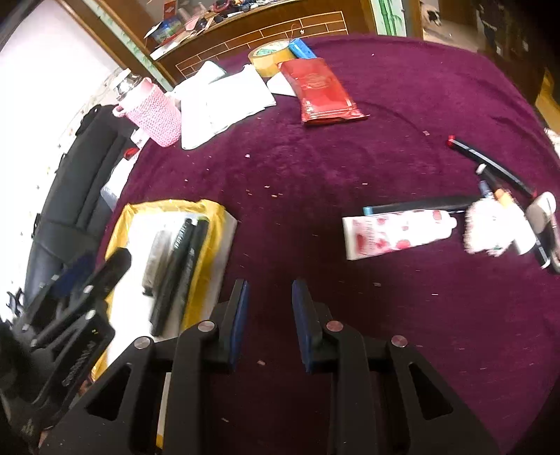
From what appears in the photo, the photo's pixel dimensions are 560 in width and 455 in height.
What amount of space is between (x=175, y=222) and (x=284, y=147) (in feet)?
0.555

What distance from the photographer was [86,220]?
2.703 ft

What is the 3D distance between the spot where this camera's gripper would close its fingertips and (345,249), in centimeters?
9.1

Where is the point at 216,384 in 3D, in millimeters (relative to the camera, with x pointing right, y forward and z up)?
(-55, 177, -161)

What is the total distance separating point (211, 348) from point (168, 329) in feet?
0.628

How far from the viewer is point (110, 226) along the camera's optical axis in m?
0.363

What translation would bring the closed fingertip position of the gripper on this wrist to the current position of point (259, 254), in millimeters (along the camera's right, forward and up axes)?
(-11, 87, 11)

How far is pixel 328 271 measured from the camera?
0.606 feet

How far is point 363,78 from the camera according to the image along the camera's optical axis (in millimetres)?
265

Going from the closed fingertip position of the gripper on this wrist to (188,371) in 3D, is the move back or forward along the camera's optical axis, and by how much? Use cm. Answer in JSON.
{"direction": "back", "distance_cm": 7.7}

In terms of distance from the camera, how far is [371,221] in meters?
0.172

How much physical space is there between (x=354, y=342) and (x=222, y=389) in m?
0.181

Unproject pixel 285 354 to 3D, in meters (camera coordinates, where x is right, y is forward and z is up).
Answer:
(0.014, 0.169, -0.111)

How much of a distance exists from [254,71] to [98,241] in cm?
106.9

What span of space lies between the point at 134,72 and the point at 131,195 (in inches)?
53.91

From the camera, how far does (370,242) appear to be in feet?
0.563

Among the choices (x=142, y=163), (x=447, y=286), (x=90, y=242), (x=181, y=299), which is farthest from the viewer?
(x=90, y=242)

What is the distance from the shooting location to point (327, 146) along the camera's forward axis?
0.237 metres

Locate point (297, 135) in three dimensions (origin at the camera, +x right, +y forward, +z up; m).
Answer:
(0.037, 0.260, 0.122)

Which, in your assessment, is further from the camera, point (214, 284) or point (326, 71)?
point (326, 71)

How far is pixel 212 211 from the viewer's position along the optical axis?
0.667ft

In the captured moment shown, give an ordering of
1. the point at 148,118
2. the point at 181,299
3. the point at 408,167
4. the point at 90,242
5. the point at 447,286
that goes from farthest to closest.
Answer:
the point at 90,242, the point at 148,118, the point at 181,299, the point at 408,167, the point at 447,286

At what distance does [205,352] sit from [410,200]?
20.9cm

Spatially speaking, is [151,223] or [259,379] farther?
[151,223]

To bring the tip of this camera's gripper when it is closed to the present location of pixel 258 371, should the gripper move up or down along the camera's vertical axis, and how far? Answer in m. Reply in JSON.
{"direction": "down", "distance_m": 0.097}

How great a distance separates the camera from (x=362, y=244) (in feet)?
0.574

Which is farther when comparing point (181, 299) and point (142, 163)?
point (142, 163)
